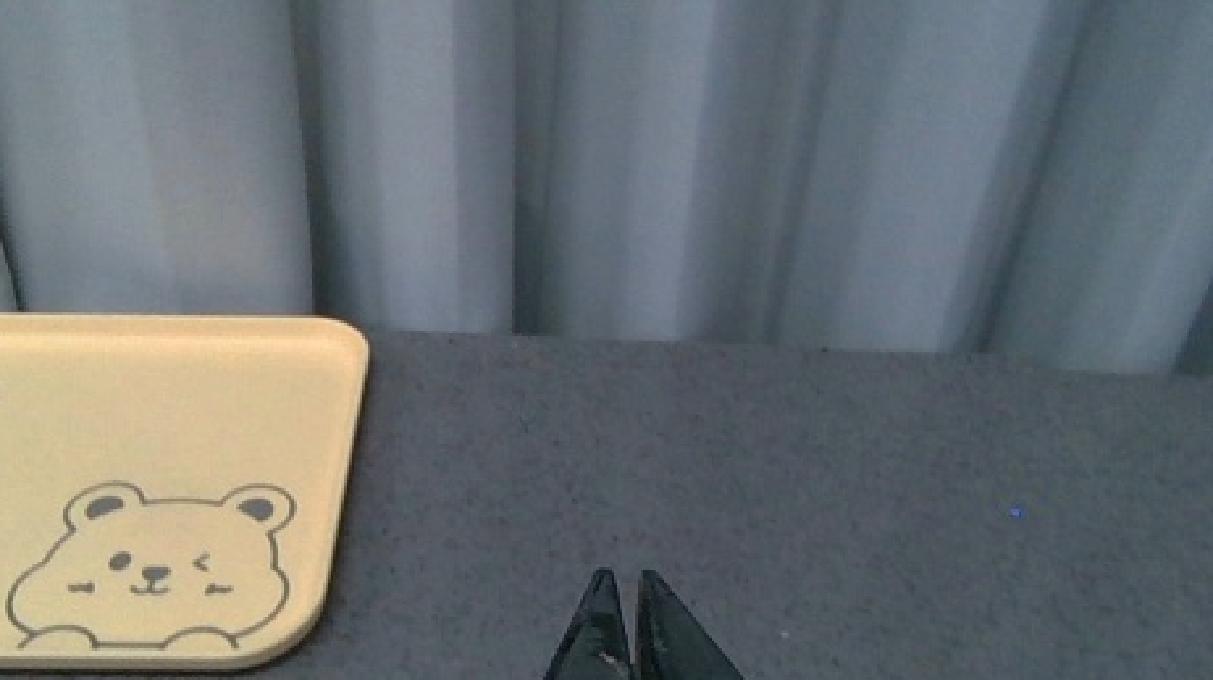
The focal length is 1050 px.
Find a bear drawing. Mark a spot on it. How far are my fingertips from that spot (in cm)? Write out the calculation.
Where the fingertips would meet: at (595, 599), depth ≈ 10.0 cm
Bear drawing: at (148, 573), depth ≈ 41.0 cm
Ahead = object depth − fingertip depth = 41.0 − 10.0 = 31.0 cm
Right of the fingertips ≈ -15.1 cm
Down from the fingertips ≈ 6.0 cm
Straight-line distance = √(ahead² + right² + down²) = √(31.0² + (-15.1)² + 6.0²) = 35.0 cm
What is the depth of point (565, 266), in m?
0.573
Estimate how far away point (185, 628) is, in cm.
38.6
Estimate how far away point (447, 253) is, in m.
0.540
